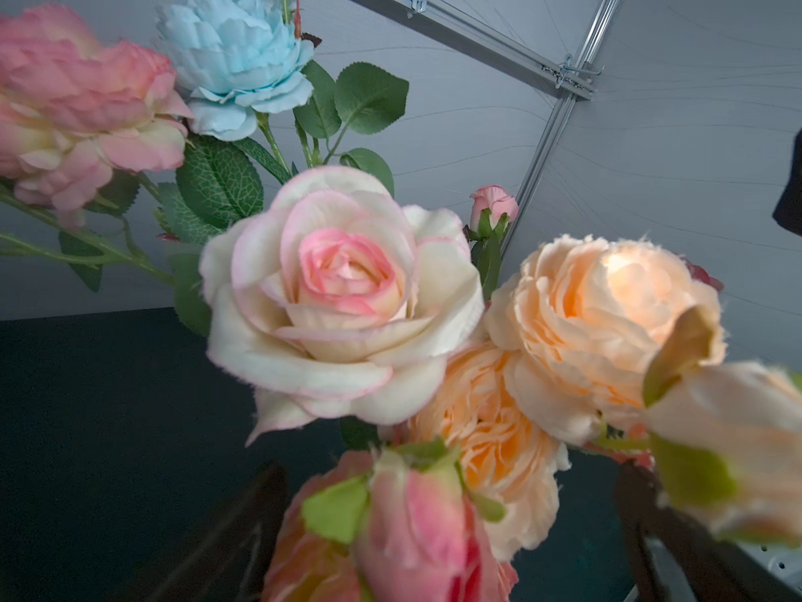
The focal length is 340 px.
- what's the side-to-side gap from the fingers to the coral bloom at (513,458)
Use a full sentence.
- For the fingers to line up with the coral bloom at (513,458), the hand should shift 20 millimetres right.
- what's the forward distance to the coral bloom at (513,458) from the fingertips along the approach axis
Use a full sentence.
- To be level with the coral bloom at (513,458), the gripper must still advance 11 millimetres.
